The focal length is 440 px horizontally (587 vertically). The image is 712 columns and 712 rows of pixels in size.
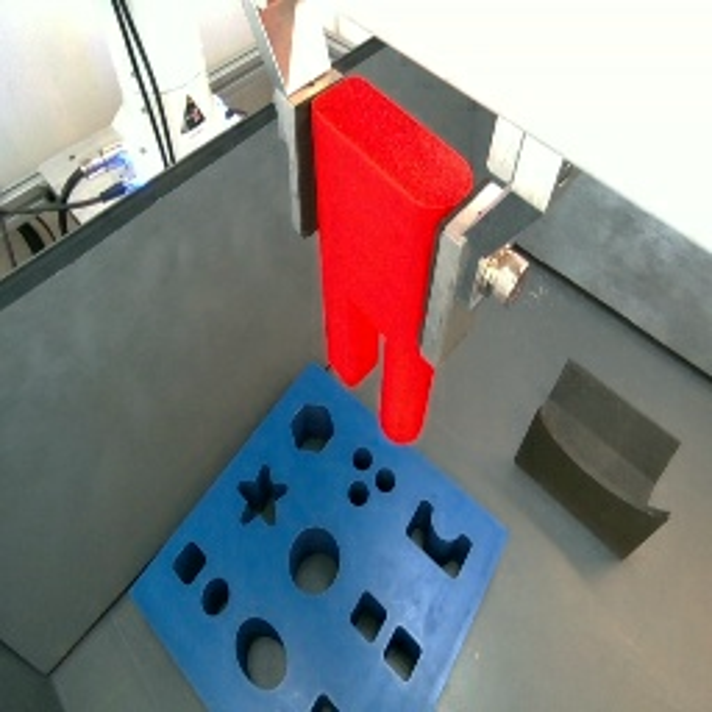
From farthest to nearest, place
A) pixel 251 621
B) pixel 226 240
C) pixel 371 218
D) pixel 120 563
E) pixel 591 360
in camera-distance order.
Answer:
pixel 591 360 > pixel 226 240 > pixel 120 563 > pixel 251 621 > pixel 371 218

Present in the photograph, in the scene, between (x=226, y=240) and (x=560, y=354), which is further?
(x=560, y=354)

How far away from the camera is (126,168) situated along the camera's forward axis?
610 mm

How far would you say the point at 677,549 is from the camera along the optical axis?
41.6cm

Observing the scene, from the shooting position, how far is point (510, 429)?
1.572ft

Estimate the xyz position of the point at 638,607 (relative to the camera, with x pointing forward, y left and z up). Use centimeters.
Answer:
(39.3, -26.5, -17.0)

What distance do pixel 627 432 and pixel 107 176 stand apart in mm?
699

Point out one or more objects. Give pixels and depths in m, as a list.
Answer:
- board (237, 599): 0.349 m
- curved scoop (602, 451): 0.458 m

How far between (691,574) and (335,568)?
334mm

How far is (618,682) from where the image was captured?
1.195 ft

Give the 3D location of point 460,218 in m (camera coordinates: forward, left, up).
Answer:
(0.106, -0.028, 0.026)

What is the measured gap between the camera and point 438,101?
0.593 metres

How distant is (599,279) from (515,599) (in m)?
0.335

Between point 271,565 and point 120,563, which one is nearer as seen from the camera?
point 271,565

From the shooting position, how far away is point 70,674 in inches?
14.49

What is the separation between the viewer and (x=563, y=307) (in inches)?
22.16

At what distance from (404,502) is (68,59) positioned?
2.552 ft

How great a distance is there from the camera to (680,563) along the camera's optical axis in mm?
410
